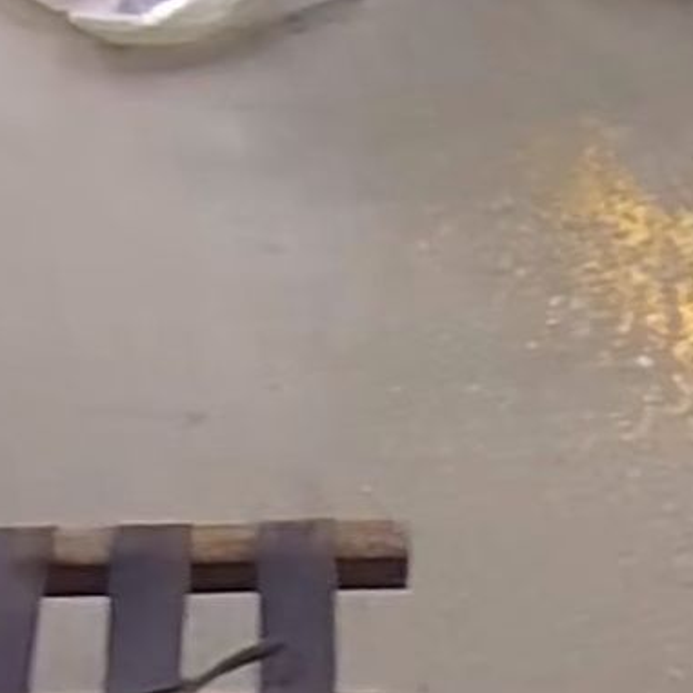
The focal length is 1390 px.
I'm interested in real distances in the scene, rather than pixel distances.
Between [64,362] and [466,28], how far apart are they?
0.572 metres

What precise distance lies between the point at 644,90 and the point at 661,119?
0.037 meters

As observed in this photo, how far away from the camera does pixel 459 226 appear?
1360 mm

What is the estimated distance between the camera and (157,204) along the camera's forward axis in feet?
4.562

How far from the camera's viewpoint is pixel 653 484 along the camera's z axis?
1205 mm

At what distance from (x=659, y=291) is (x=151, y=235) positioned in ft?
1.612

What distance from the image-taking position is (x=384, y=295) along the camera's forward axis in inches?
50.62

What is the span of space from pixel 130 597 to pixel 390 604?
0.327m

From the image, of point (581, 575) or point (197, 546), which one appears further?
point (581, 575)

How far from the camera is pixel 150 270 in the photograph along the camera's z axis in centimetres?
132.1

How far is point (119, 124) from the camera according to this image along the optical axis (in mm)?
1451

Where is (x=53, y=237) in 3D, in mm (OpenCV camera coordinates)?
(-280, -105, 1346)

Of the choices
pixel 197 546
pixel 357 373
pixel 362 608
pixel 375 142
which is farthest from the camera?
pixel 375 142

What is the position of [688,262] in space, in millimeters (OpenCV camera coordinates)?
(332, -81, 1335)

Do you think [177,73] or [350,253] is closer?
[350,253]

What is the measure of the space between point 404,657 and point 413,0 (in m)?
0.739

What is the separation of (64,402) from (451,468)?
33.9cm

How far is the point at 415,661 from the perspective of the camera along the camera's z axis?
1.071 metres

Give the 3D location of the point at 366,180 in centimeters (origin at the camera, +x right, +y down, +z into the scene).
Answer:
(2.0, -16.6, 138.6)

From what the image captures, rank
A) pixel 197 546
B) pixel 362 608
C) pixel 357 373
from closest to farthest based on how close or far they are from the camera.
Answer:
pixel 197 546 → pixel 362 608 → pixel 357 373

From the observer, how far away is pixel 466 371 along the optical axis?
4.077ft

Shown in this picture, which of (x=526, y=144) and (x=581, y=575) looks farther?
(x=526, y=144)

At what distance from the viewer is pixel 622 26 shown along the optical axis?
4.937ft
